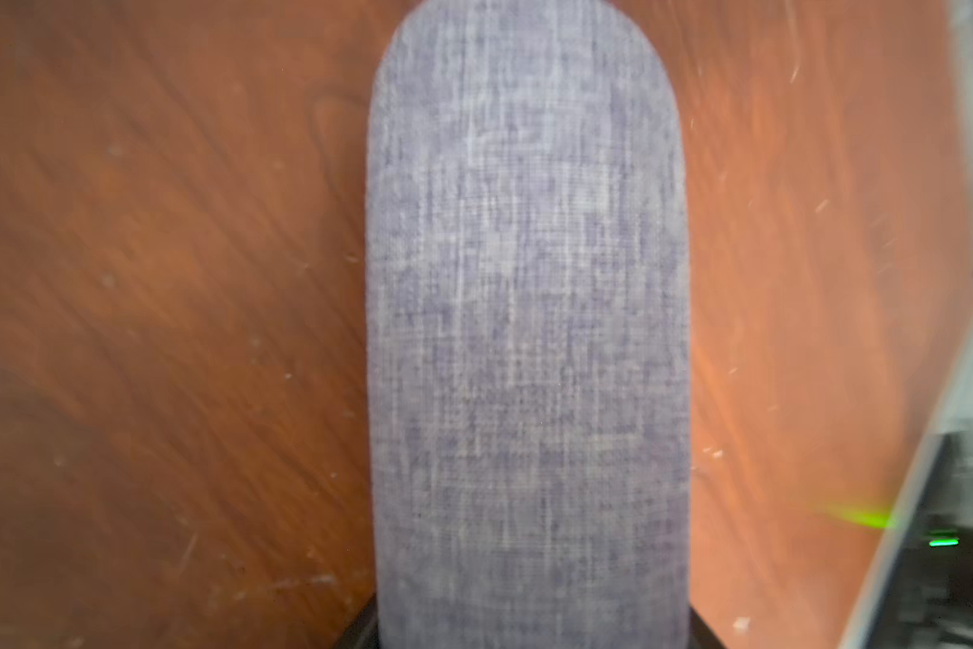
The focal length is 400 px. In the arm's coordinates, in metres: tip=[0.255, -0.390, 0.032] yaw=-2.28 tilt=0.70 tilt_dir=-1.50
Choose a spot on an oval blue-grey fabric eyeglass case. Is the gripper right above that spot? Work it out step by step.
Oval blue-grey fabric eyeglass case: pixel (526, 373)
Going straight down, the gripper lands at: (528, 597)
Offset right in the image ~ -0.015 m
Offset up in the image ~ 0.050 m
Image right, in the arm's axes = (cos(yaw), sin(yaw)) = (cos(-2.28), sin(-2.28)) = (-0.651, -0.759)
Image up, in the arm's axes = (-sin(yaw), cos(yaw)) = (0.759, -0.651)
Move = offset right * image right + offset up * image up = -0.015 * (-0.651, -0.759) + 0.050 * (0.759, -0.651) = (0.048, -0.021) m
Target = tip + move = (0.255, -0.390) + (0.048, -0.021) = (0.303, -0.411) m
Length of the move = sqrt(0.048**2 + (-0.021)**2) = 0.052 m
Lined up (within 0.02 m)? 0.052 >= 0.02, so no
